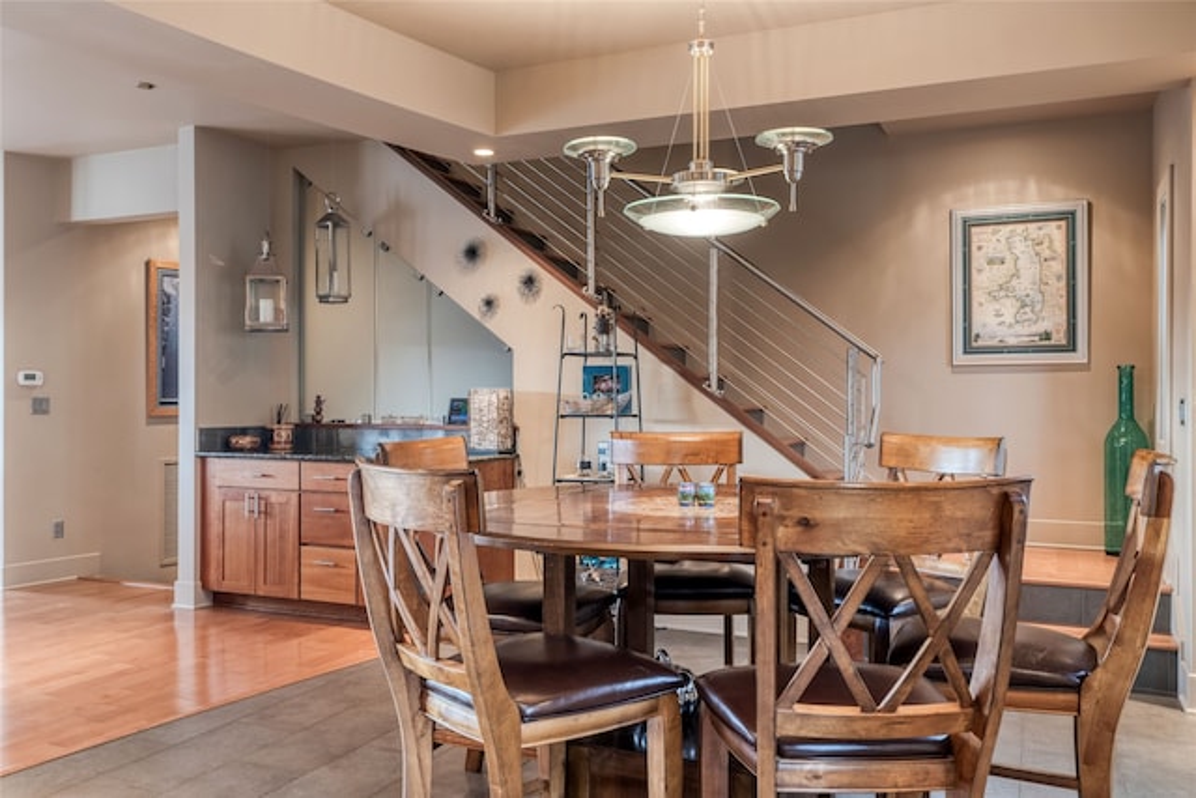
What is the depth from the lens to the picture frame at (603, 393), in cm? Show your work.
Opposite edges: (607, 364), (607, 413)
True size across the view ≈ 25.6 cm
Size in pixels = 413 - 364 = 49 px
Focal length ≈ 910 px
Distance = focal length * true size / size in pixels = 910 * 25.6 / 49 = 475.4 cm
